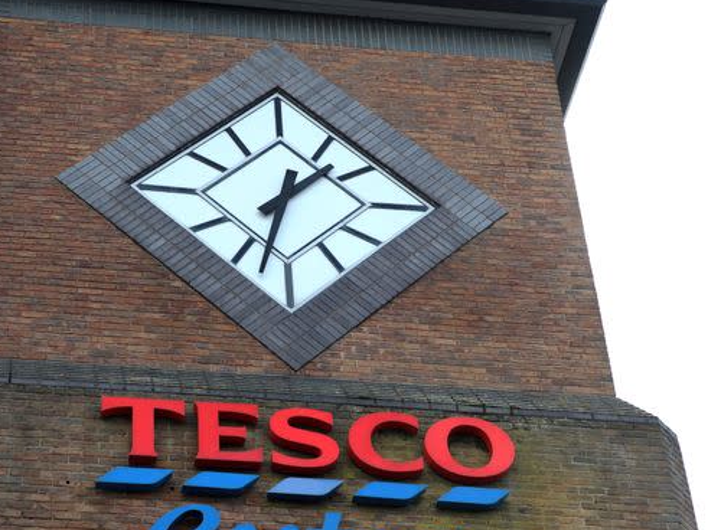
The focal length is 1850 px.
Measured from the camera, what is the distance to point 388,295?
14.9 m

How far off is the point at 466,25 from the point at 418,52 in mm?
618

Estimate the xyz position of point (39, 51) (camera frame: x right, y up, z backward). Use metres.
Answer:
(-2.77, 1.89, -16.25)

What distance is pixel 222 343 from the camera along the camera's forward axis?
46.9ft

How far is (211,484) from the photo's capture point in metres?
13.0

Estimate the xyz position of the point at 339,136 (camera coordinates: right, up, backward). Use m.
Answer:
(-0.13, 1.13, -16.22)

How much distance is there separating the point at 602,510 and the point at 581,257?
2805 mm

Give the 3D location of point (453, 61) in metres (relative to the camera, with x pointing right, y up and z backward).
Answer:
(0.92, 1.89, -17.18)

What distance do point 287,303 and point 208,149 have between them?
185cm

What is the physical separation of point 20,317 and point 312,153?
3.23m

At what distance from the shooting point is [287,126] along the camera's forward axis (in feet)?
53.3

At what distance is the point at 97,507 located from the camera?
41.6 ft

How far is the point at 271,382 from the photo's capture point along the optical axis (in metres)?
14.0

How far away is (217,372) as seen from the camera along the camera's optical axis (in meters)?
14.1

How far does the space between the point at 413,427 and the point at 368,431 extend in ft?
1.17

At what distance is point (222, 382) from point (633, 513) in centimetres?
317

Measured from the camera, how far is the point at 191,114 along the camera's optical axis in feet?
52.6

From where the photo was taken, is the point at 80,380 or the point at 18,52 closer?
the point at 80,380

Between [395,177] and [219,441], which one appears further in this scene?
[395,177]

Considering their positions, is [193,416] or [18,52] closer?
[193,416]

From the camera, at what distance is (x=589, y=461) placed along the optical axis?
1385cm
